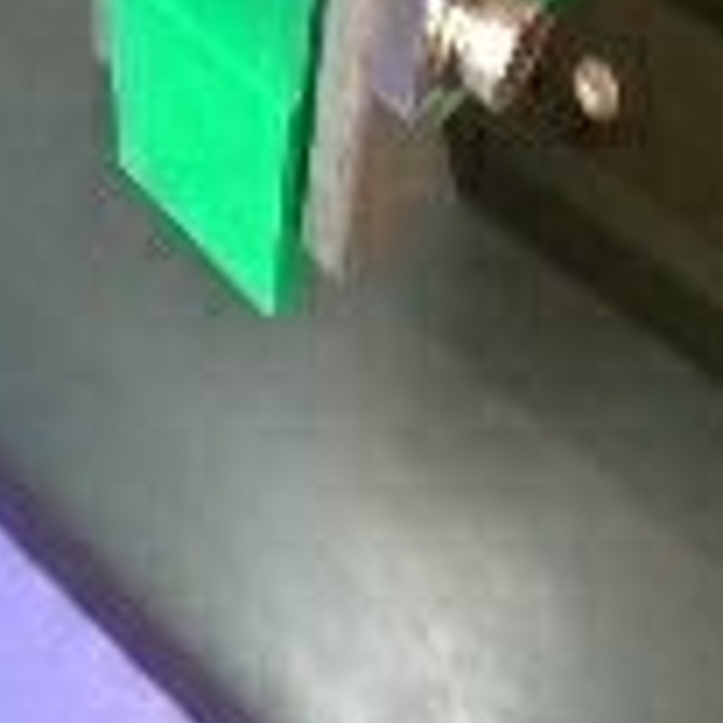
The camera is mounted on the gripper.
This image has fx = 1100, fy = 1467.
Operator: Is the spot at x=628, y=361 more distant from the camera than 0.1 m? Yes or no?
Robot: yes
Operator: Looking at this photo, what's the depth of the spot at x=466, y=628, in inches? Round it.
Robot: 11
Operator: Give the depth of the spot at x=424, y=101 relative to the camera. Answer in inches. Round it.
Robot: 5
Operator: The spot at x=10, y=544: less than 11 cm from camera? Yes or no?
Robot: no
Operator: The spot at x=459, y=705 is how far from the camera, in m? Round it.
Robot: 0.28
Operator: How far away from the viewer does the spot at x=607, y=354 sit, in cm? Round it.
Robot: 29
